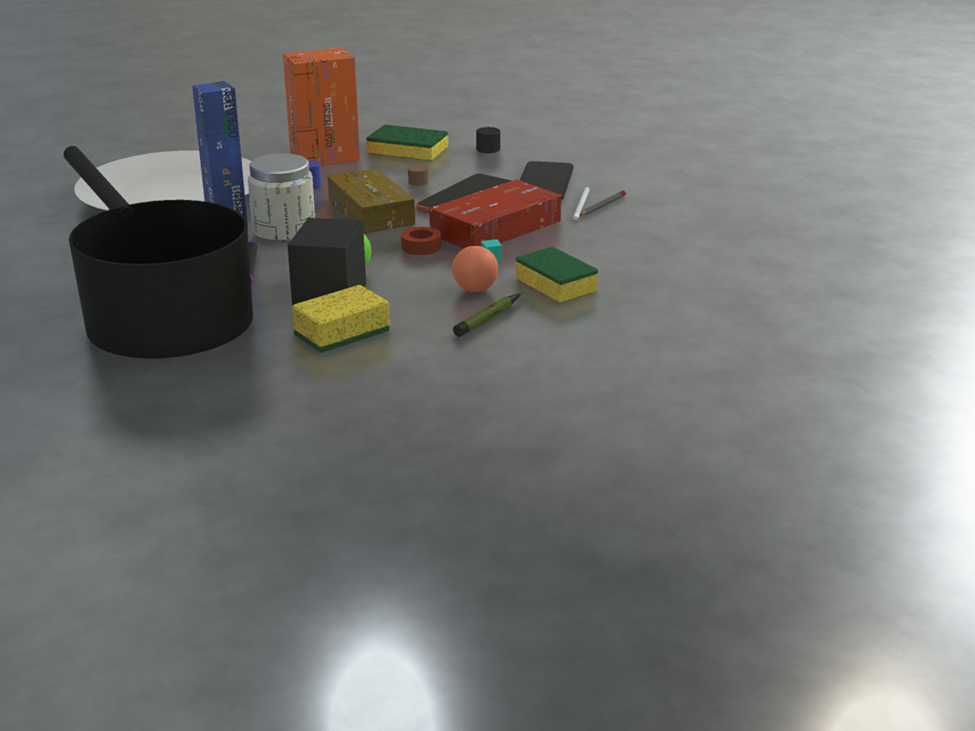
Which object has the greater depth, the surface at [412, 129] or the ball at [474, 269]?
The surface at [412, 129]
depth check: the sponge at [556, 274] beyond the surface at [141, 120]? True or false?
False
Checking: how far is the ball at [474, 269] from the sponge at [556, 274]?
0.3 feet
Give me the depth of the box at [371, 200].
6.1 feet
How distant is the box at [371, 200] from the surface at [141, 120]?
2.1 feet
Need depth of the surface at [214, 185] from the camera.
5.9 feet
